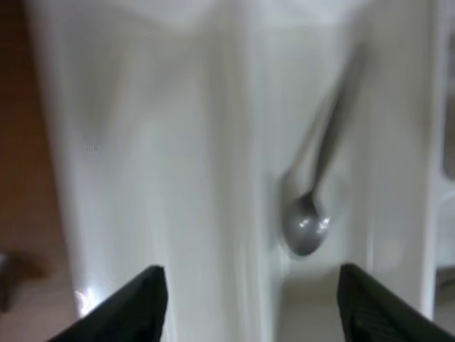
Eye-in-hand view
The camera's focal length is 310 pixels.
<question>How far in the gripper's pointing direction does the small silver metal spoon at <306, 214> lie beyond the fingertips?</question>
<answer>9.2 cm</answer>
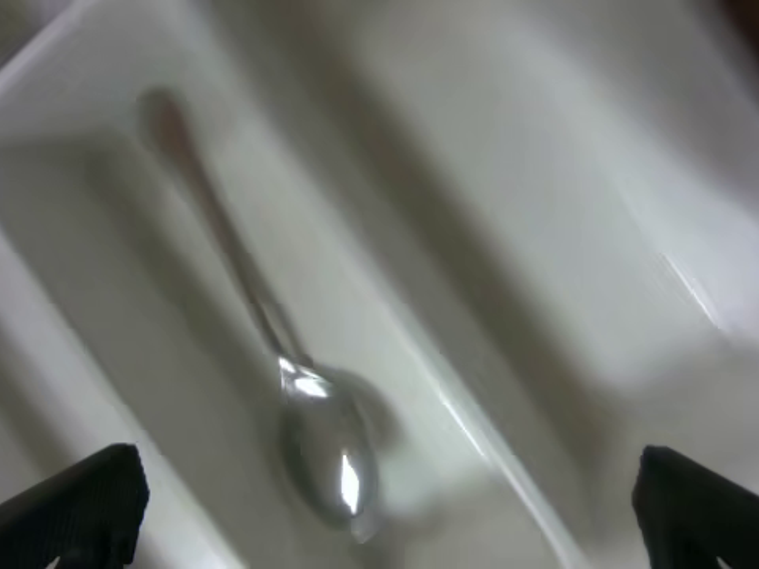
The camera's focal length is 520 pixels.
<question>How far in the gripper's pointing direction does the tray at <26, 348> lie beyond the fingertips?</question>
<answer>12.8 cm</answer>
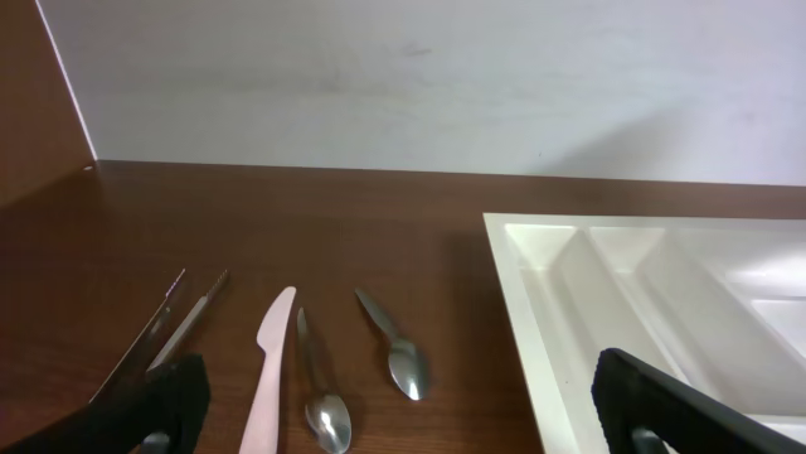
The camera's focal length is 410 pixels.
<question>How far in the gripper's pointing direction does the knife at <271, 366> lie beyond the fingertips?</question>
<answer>15.5 cm</answer>
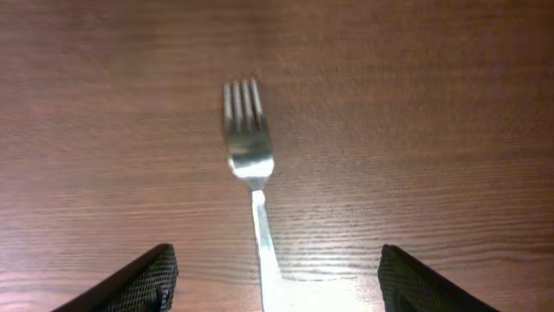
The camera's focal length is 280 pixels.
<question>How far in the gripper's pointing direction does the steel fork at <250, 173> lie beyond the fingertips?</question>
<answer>8.4 cm</answer>
